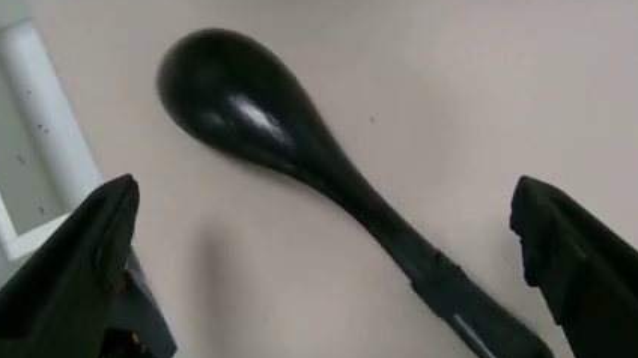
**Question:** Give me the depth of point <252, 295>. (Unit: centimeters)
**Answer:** 16.1 centimeters

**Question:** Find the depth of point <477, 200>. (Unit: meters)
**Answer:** 0.173 meters

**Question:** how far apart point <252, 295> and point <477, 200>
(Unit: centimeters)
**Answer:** 8.5 centimeters

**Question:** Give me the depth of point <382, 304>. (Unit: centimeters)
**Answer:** 16.4 centimeters

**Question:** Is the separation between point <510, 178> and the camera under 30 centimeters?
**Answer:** yes

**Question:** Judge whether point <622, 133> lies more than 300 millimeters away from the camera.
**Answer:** no

